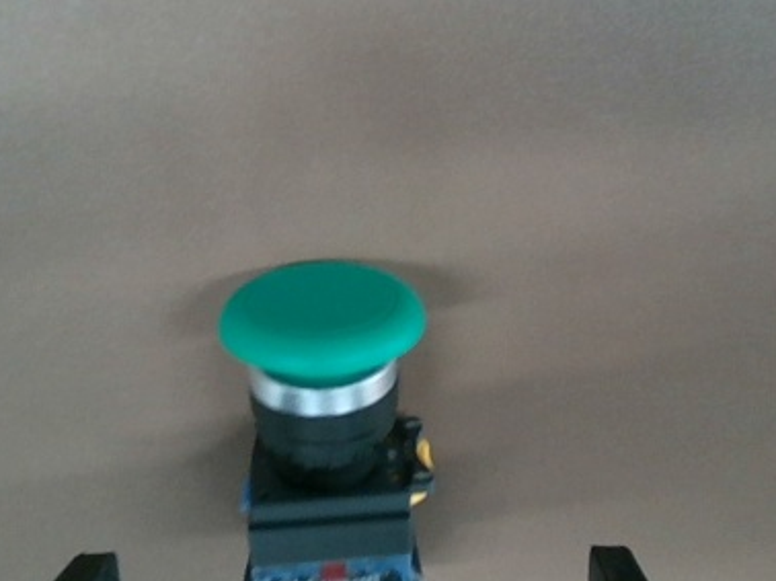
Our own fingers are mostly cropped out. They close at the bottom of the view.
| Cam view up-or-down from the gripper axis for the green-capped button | up |
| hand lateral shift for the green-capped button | left by 0.6 centimetres |
